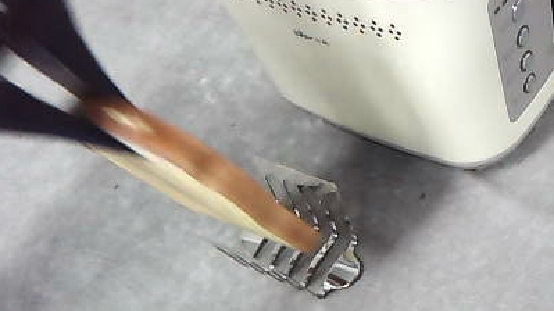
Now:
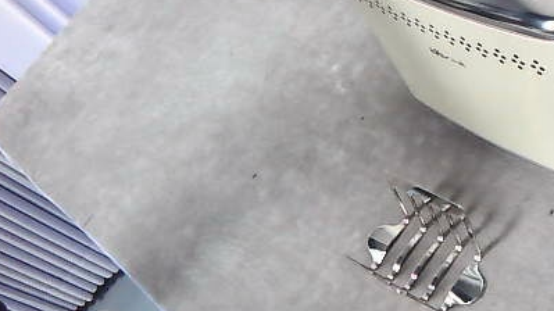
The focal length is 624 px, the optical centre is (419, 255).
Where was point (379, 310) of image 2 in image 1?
[254, 303]
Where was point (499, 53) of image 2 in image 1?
[358, 22]
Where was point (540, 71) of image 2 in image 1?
[397, 36]
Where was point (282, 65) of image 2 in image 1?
[148, 81]
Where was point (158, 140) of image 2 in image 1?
[9, 160]
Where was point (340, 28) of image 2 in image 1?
[209, 45]
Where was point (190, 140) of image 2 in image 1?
[46, 157]
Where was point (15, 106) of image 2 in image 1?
out of view
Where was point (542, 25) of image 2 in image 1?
out of view
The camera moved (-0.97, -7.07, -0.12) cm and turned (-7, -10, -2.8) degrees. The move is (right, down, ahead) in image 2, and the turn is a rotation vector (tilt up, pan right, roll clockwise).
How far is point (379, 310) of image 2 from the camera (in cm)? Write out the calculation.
Match in image 1: (254, 303)
Lens distortion: small
Corrected for the turn = (254, 303) rotated by (7, 10, 2.8) degrees = (366, 221)
Parallax in y = 221 - 310 = -89 px
Pixels from centre = 221 - 255 = -34 px
Depth = (focal length * move down - pixels from centre * move ahead) / parallax = (624 * (-7.07) - (-34) * (-0.12)) / (-89) = (-4411.68 - 4.08) / (-89) = -4415.76 / (-89) = 49.6 cm
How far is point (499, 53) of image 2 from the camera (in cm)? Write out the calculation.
Match in image 1: (358, 22)
Lens distortion: small
Corrected for the turn = (358, 22) rotated by (7, 10, 2.8) degrees = (481, -70)
Parallax in y = -70 - 53 = -123 px
Pixels from centre = -70 - 255 = -325 px
Depth = (focal length * move down - pixels from centre * move ahead) / parallax = (624 * (-7.07) - (-325) * (-0.12)) / (-123) = (-4411.68 - 39) / (-123) = -4450.68 / (-123) = 36.2 cm
